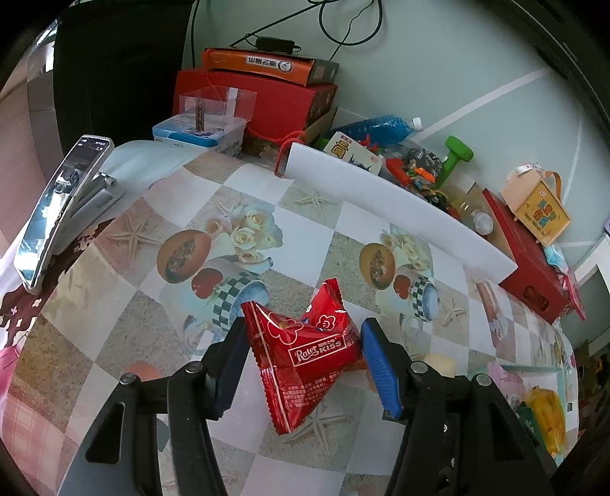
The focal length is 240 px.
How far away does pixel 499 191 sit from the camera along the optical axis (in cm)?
45.5

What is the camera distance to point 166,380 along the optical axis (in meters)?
0.070

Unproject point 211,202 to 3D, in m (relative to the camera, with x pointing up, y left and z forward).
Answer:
(0.058, 0.090, 0.211)

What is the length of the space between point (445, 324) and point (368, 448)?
14.6cm

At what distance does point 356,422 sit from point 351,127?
52.1 centimetres

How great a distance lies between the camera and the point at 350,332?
116 mm

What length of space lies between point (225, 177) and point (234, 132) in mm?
170

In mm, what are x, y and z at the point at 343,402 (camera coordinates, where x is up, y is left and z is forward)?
(-98, -28, 142)

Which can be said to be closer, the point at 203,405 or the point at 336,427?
the point at 203,405

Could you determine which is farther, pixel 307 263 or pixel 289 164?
pixel 289 164

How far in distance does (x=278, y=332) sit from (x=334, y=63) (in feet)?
1.714

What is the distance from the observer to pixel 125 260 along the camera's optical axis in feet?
0.481

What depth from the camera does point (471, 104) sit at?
34.6 centimetres

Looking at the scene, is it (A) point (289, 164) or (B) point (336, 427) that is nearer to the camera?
(B) point (336, 427)

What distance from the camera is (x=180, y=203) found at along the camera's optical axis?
7.86 inches

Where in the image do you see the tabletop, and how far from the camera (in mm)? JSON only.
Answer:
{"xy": [267, 214], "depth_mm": 219}

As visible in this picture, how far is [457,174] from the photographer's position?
18.87 inches

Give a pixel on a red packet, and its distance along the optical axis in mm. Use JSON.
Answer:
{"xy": [305, 351], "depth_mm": 103}

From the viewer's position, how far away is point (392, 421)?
0.139m
